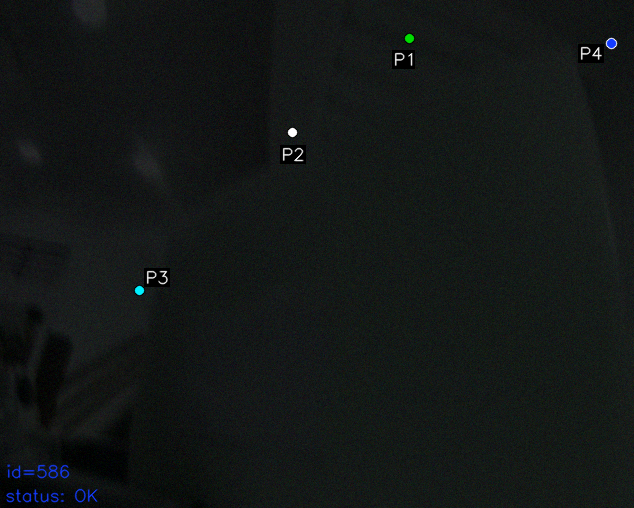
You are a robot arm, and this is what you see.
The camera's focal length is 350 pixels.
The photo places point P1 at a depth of 5.5 feet.
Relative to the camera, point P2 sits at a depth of 6.8 feet.
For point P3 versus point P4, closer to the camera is point P4.
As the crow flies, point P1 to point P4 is 3.2 feet.
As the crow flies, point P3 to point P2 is 8.4 feet.
